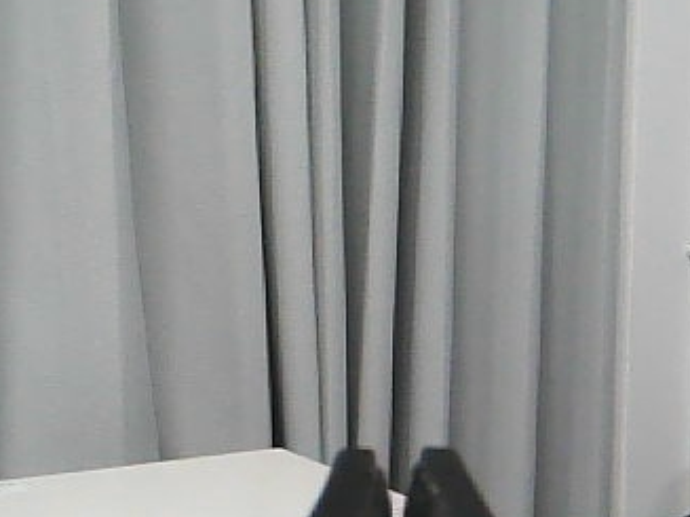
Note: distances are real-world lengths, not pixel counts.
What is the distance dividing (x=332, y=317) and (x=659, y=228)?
0.433 meters

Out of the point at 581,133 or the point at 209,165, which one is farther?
the point at 581,133

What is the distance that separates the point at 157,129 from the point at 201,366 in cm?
19.3

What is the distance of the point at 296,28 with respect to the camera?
2.845ft

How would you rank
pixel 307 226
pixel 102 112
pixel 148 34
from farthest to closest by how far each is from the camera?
pixel 307 226
pixel 148 34
pixel 102 112

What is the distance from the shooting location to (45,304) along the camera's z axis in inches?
29.93

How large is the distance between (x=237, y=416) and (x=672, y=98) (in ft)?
2.018

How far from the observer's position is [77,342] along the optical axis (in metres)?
0.765

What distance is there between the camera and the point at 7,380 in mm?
755

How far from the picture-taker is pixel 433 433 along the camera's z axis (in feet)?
3.174

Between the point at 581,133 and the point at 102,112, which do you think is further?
the point at 581,133

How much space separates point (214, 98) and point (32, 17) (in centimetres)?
15.8

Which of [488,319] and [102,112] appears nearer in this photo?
[102,112]

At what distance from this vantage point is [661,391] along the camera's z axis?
44.86 inches

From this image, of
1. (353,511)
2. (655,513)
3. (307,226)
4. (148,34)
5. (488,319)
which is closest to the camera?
(353,511)

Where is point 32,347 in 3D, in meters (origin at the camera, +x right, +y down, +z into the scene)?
(-0.222, 0.063, 0.758)

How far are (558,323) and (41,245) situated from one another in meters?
0.541

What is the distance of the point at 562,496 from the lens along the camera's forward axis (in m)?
1.067

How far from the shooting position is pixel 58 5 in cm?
75.1

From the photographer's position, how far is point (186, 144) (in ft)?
2.769

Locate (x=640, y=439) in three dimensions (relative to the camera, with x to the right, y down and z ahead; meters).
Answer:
(0.322, 0.198, 1.122)

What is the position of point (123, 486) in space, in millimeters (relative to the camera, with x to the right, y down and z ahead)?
(-132, 136, 633)

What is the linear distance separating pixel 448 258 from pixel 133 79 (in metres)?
0.337
